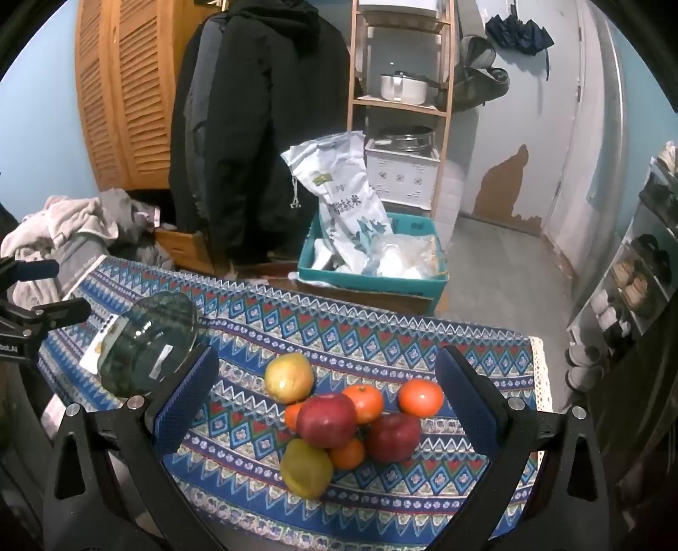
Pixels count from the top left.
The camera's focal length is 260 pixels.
**Need the closer of the point at 350,457 and the point at 185,210 to the camera.**
the point at 350,457

**Where along the depth axis is the point at 405,152, counting from the camera?**
75.9 centimetres

**Distance of the point at 265,307 relative to the point at 405,152?**
65.2 centimetres

**Estimate the distance from the camera to the point at 265,307.**
47.0 centimetres

